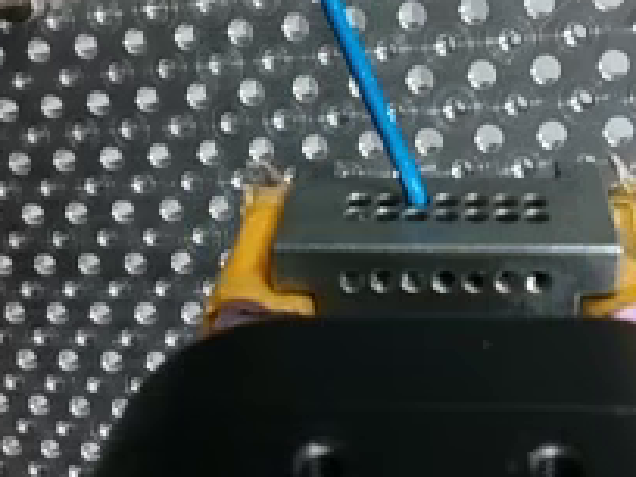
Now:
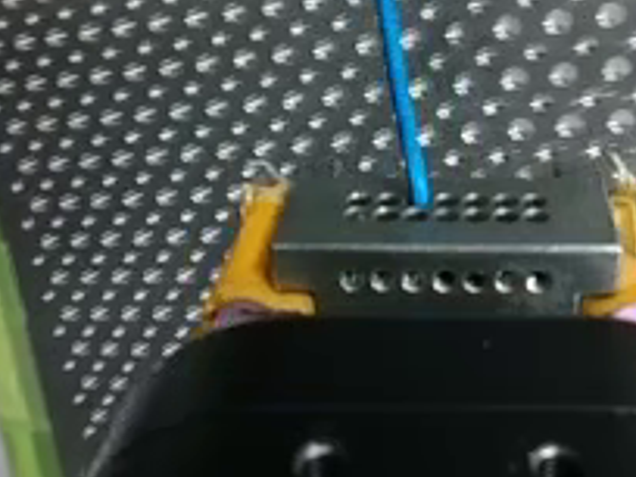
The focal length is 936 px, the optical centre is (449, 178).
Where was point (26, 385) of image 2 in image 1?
out of view
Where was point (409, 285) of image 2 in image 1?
moved
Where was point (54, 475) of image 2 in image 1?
out of view
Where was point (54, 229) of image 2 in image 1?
out of view
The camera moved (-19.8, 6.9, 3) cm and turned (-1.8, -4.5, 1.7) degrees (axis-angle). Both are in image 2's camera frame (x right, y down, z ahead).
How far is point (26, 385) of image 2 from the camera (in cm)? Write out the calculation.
Same point in image 1: out of view, so can't triangulate
Depth by eye ≈ 51.6 cm
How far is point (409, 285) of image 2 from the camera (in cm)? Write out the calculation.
Same point in image 1: it moved, so can't triangulate
Depth by eye ≈ 11.1 cm
